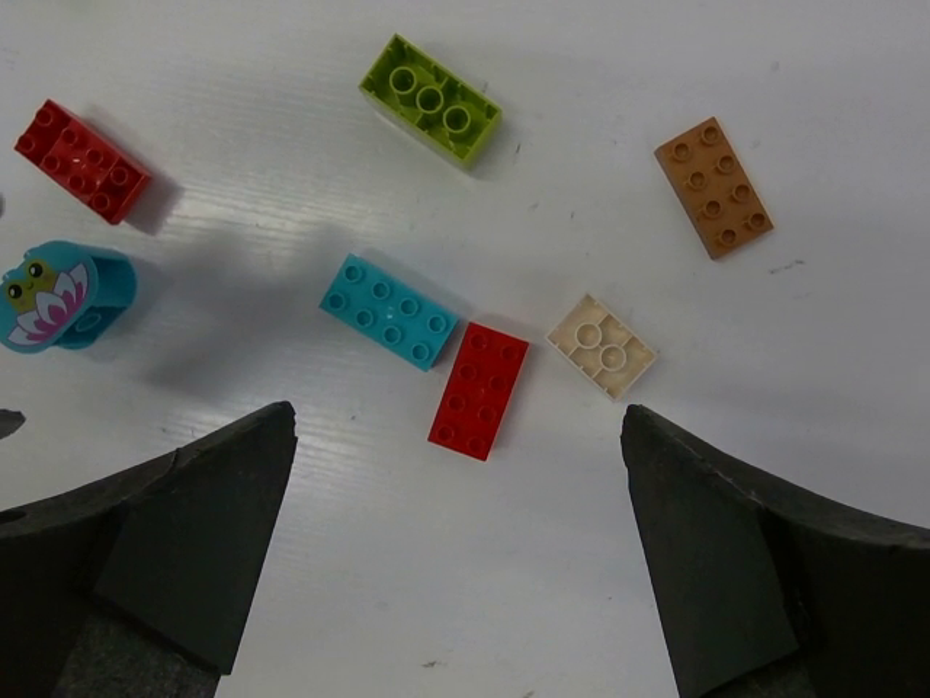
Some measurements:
### More than 1.6 centimeters wide: is that true of the red studded plastic brick at [95, 170]? Return a boolean.
True

### Report the longest visible dimension of the blue brick at [393, 313].
6.3 centimeters

### For the blue brick at [393, 313], is its width over 1 centimeter? Return a boolean.
True

### What's your best estimate of how long the red studded plastic brick at [95, 170] is?
6.5 centimeters

### depth from camera for the blue brick at [393, 313]
28.1 centimeters

### The red studded plastic brick at [95, 170] is how far from the camera?
28.5 centimeters

